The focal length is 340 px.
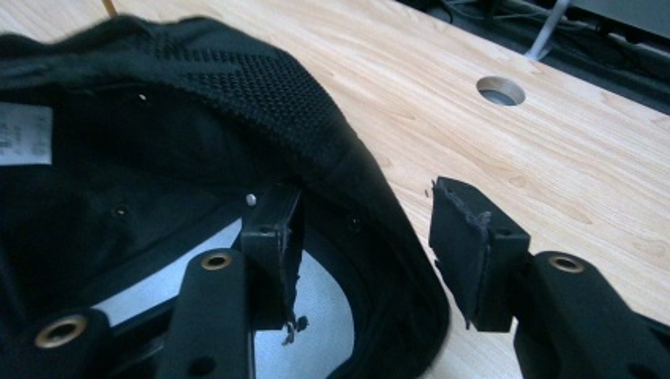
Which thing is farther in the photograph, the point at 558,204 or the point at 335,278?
the point at 558,204

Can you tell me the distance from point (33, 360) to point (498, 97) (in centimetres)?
38.8

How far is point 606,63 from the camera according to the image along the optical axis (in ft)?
5.03

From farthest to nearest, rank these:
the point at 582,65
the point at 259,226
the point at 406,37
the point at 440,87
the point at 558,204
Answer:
the point at 582,65 > the point at 406,37 > the point at 440,87 > the point at 558,204 > the point at 259,226

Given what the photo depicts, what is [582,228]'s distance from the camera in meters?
0.26

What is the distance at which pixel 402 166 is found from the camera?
0.933 feet

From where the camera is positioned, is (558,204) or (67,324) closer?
(67,324)

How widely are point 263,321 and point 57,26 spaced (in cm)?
48.3

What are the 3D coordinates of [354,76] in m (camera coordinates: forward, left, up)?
(0.358, -0.021, 0.118)

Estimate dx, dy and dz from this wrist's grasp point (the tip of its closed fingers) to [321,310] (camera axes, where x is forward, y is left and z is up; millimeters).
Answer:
(94, 17, -66)

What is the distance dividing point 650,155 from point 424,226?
236mm

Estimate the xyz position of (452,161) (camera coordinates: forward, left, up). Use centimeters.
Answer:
(29.1, -10.0, 2.3)

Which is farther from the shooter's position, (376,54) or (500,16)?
(500,16)

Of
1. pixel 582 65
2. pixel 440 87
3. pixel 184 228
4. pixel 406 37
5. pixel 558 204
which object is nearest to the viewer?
pixel 184 228

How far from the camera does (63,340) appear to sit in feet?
0.16

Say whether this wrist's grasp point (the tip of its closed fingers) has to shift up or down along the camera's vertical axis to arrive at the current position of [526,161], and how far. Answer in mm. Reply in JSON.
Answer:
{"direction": "up", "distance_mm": 30}

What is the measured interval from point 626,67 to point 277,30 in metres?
1.81

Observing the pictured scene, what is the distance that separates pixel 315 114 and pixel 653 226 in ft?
0.98

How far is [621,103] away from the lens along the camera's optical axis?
0.35 m

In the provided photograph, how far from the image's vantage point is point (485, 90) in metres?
0.36

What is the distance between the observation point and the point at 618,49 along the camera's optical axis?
63.04 inches

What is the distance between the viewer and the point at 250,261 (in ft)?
0.23

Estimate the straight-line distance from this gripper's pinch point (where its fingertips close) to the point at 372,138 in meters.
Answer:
0.20

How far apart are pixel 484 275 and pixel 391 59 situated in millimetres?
351

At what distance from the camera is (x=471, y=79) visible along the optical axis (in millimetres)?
367

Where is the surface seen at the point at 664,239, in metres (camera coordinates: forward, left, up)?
(0.255, -0.246, -0.037)

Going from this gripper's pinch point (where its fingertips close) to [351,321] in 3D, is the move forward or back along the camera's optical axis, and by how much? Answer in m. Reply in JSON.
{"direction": "forward", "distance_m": 0.091}
